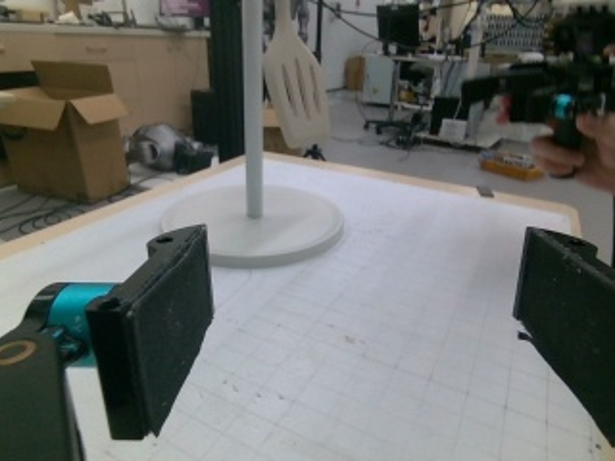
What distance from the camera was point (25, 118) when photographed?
2039mm

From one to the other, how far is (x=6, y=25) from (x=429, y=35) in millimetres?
3400

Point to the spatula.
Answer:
(296, 81)

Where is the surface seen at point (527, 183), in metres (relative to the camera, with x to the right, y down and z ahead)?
(1.555, -0.332, 2.876)

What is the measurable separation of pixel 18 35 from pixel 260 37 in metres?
2.51

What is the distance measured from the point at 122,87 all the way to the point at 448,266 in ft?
9.78

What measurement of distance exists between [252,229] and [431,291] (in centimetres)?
19.9

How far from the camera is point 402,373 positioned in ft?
0.93

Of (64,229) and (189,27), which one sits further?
(189,27)

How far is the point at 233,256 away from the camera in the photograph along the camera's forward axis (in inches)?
15.86

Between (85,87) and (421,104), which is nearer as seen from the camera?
(85,87)

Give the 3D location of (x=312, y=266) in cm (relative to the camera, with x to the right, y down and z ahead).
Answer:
(0.5, 3.5, 41.2)

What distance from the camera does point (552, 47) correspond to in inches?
15.24

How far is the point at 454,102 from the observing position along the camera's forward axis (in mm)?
3487

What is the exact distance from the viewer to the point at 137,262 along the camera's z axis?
1.354 feet

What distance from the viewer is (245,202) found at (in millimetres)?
531

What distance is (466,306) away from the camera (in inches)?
14.02

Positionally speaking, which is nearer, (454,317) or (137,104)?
(454,317)
